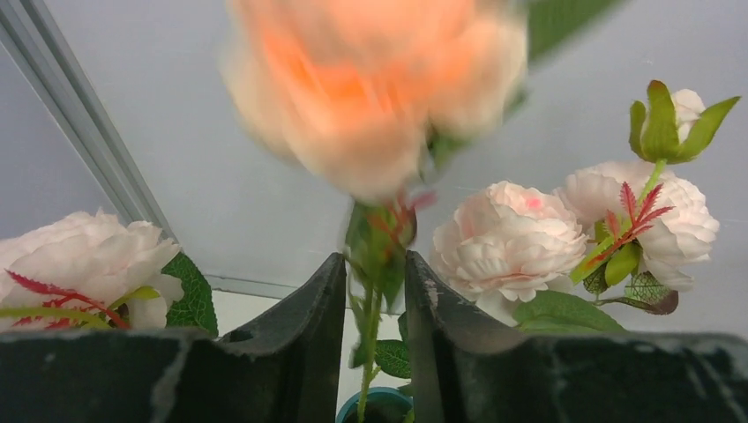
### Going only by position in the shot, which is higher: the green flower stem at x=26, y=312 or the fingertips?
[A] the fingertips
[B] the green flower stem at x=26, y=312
A

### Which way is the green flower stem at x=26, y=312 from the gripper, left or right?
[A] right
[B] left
B

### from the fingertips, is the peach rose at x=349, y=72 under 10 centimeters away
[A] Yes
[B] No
A

